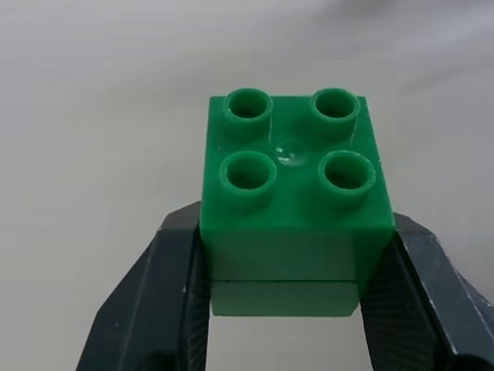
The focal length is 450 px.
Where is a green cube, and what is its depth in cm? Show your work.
Position in the image: (296, 221)
Endpoints: (202, 202), (388, 202)
Size in the image = 388 - 202 = 186 px
Actual size ≈ 3.2 cm
Distance = focal length * actual size / size in the image = 450 * 3.2 / 186 = 7.7 cm
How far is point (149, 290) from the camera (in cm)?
6.6
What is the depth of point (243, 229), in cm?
7.4
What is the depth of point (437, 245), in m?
0.07
